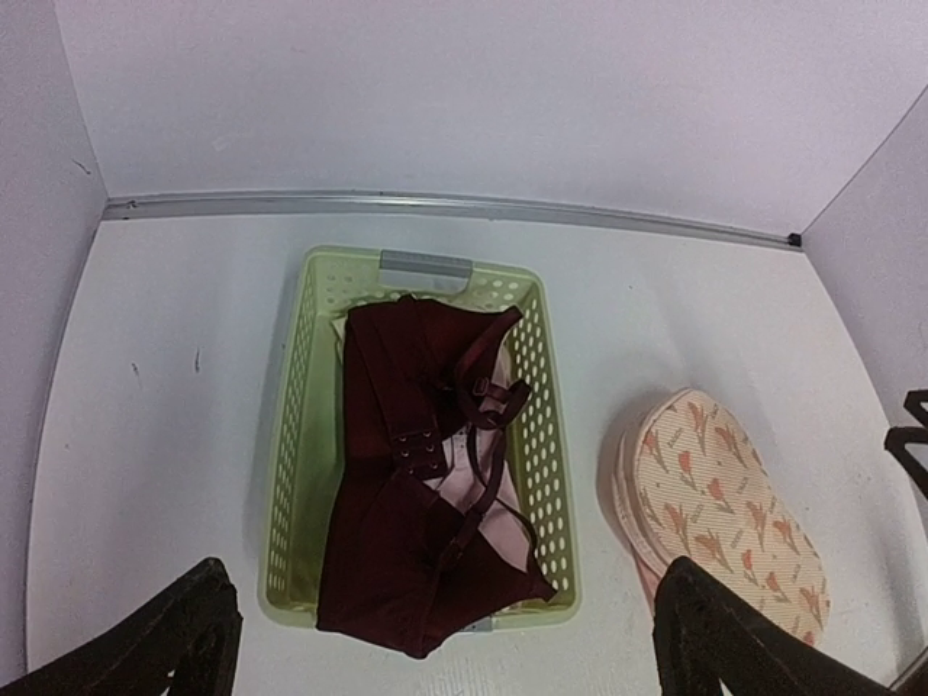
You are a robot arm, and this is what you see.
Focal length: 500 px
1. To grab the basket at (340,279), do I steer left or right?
Going by the photo, left.
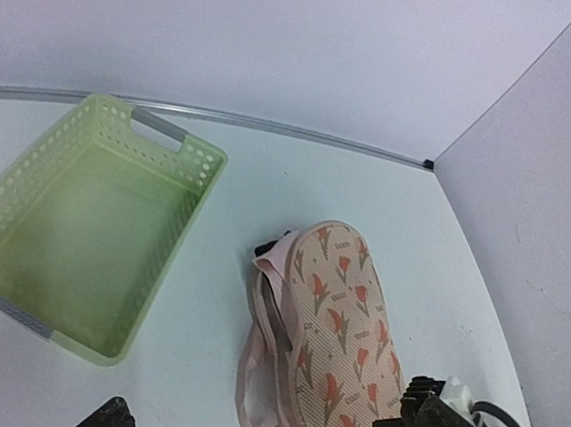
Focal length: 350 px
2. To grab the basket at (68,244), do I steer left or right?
Going by the photo, left.
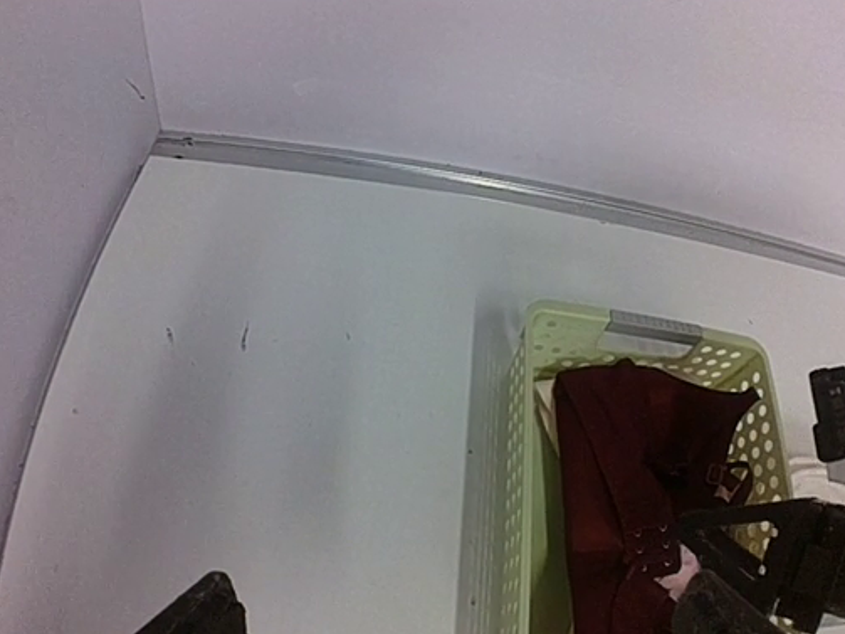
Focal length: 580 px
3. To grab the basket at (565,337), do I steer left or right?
Going by the photo, right.
